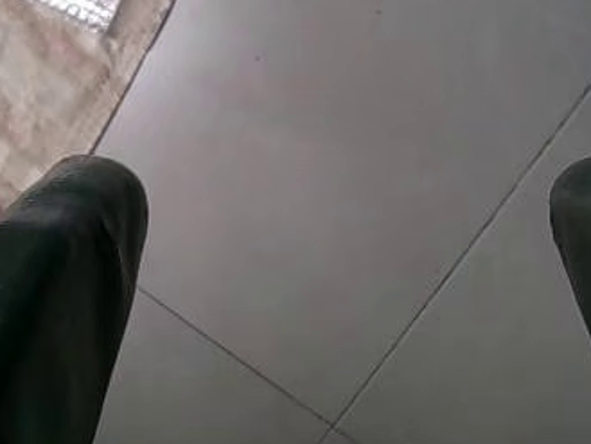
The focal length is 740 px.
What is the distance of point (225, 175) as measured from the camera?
67.1 centimetres

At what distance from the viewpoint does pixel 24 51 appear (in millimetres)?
692

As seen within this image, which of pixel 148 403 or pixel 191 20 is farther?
pixel 148 403

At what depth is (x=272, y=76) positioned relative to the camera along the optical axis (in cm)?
63.2

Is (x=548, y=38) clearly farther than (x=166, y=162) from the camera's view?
No

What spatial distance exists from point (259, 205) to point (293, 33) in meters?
0.159

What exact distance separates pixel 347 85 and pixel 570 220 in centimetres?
53.2

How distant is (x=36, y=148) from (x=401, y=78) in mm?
368

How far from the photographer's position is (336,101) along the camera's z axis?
0.624m

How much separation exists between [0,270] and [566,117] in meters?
0.570

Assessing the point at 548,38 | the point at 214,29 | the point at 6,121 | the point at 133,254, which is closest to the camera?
the point at 133,254

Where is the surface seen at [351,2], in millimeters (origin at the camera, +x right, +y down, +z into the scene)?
(46, -183, 596)

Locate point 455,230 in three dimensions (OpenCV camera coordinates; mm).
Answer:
(137, 7, 628)

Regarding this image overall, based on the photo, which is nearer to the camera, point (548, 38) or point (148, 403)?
point (548, 38)

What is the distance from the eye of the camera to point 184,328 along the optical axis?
28.75 inches

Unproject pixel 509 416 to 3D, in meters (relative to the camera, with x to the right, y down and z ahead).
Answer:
(0.190, 0.171, 0.662)

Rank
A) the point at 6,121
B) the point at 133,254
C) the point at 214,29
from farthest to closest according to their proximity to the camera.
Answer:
the point at 6,121 → the point at 214,29 → the point at 133,254

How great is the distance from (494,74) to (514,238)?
138 mm

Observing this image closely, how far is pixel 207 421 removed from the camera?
756mm

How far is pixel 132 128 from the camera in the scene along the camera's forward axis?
0.684 m

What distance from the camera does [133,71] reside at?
0.665 meters

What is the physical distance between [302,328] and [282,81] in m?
0.230

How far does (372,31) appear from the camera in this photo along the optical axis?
0.598 metres
